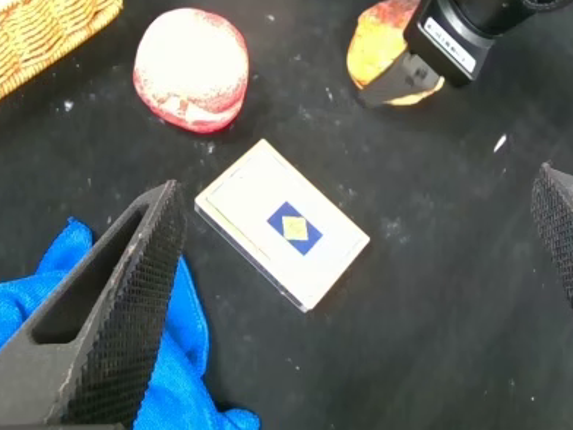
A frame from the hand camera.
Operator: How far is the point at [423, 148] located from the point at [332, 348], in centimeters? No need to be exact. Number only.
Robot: 17
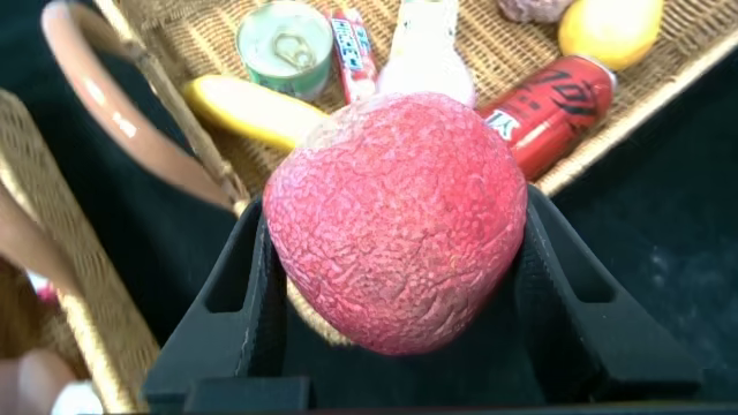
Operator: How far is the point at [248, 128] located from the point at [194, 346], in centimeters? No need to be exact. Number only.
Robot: 18
